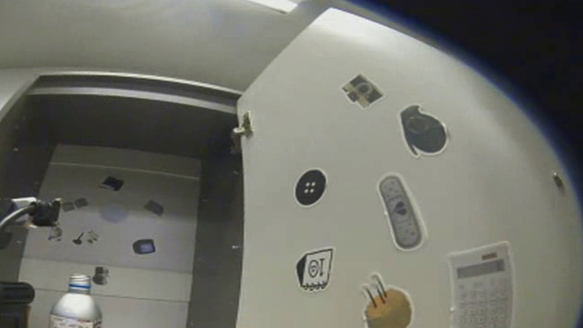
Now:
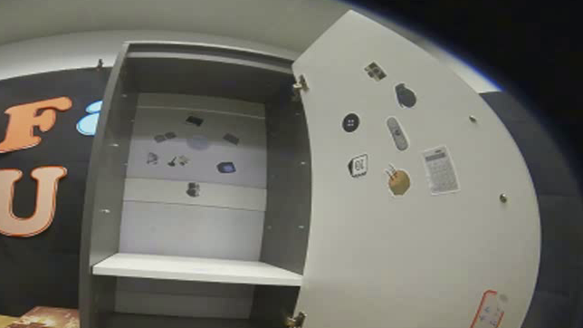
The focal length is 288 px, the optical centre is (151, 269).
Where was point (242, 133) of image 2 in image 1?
[168, 200]
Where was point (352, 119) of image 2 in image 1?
[314, 180]
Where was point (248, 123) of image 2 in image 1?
[178, 186]
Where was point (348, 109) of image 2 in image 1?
[309, 163]
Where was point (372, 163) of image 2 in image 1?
[340, 268]
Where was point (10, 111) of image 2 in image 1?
out of view
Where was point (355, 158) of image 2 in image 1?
[310, 254]
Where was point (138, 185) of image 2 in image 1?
[35, 267]
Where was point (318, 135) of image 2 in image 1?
[256, 207]
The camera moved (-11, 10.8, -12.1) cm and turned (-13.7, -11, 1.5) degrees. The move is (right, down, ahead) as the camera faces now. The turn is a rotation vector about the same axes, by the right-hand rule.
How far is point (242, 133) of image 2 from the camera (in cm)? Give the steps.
Match in image 1: (168, 200)
Lens distortion: too large to triangulate
Depth ≈ 74.4 cm
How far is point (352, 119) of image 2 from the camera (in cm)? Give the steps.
Match in image 1: (314, 180)
Lens distortion: too large to triangulate
Depth ≈ 28.8 cm
